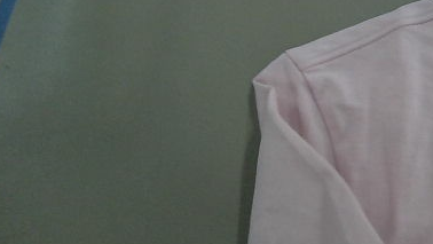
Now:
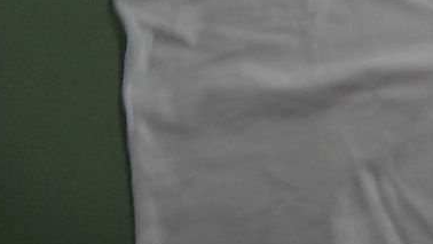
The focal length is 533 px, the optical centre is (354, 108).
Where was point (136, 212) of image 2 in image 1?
out of view
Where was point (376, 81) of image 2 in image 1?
out of view
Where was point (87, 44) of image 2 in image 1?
out of view
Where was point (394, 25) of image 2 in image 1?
out of view
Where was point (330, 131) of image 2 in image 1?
out of view
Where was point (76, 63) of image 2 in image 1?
out of view
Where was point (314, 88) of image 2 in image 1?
out of view
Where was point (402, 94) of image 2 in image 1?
out of view
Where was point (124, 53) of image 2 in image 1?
out of view
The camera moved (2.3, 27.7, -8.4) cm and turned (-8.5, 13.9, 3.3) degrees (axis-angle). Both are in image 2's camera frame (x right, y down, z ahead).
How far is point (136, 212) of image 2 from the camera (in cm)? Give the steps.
Same point in image 1: out of view, so can't triangulate
Depth by eye ≈ 25.1 cm
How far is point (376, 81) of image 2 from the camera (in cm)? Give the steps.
Same point in image 1: out of view, so can't triangulate
Depth by eye ≈ 29.5 cm
